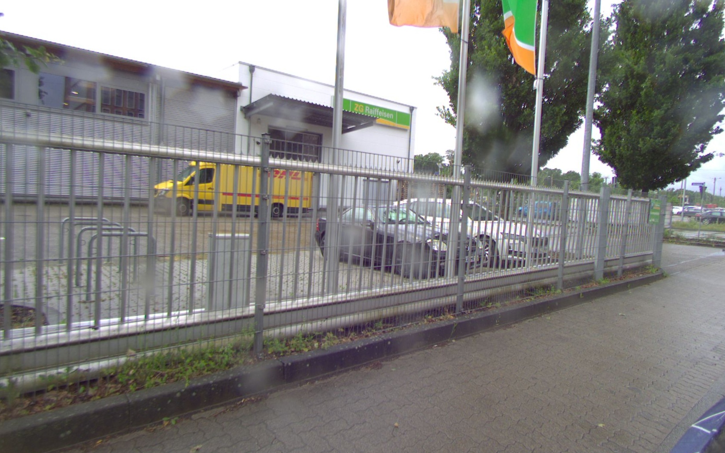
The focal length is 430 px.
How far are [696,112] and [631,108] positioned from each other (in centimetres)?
248

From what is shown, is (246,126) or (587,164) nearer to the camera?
(587,164)

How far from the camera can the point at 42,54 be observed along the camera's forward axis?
8.64 feet

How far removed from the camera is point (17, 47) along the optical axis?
2520mm

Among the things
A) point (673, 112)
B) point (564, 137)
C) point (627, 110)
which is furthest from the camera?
point (627, 110)

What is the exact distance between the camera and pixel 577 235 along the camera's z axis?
23.3ft

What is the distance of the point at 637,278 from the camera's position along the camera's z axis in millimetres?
7852

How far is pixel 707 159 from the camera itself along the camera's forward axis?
757 inches

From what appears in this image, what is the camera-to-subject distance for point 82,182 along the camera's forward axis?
2.45 m

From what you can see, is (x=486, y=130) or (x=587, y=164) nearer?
(x=587, y=164)

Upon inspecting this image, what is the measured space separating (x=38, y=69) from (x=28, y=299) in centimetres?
341

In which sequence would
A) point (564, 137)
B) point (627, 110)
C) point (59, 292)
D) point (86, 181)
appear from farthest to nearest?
point (627, 110) → point (564, 137) → point (59, 292) → point (86, 181)

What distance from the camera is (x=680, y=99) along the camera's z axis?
60.4ft

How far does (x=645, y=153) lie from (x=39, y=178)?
2284 cm

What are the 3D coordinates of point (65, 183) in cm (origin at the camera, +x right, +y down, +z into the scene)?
(-165, -23, 236)

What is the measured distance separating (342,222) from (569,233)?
469cm

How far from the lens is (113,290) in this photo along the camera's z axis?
18.5 feet

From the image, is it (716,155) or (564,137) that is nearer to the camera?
(564,137)

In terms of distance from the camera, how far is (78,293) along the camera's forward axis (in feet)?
17.6

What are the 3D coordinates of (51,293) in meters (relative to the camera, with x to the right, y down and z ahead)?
(-3.92, 0.81, 5.40)

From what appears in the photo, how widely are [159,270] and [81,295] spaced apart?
3.21 m

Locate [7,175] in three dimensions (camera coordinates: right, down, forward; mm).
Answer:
(-1944, -268, 2327)

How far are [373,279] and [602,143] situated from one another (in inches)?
769
